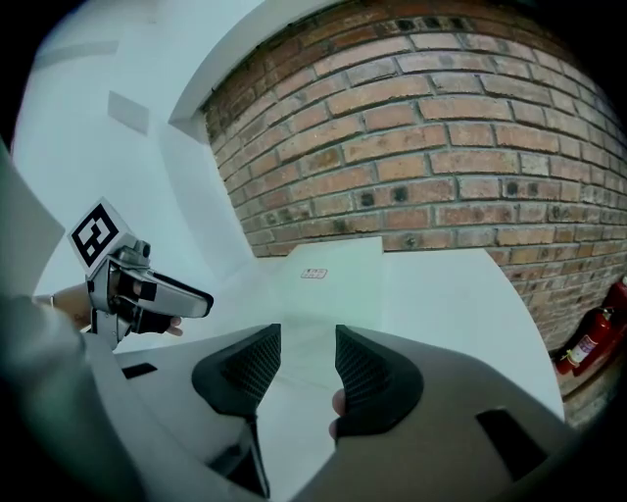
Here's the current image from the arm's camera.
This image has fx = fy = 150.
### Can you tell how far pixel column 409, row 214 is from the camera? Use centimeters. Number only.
30.7

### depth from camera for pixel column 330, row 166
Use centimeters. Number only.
33.5

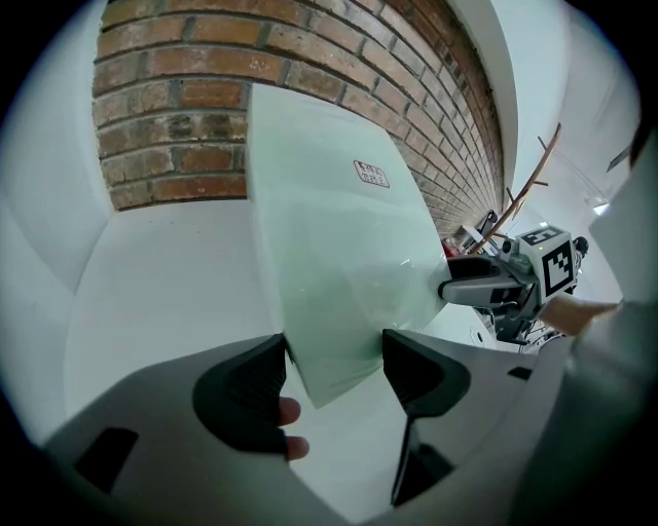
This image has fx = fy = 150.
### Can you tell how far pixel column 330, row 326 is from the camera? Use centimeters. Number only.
8.3

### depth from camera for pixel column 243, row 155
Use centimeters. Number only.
24.4

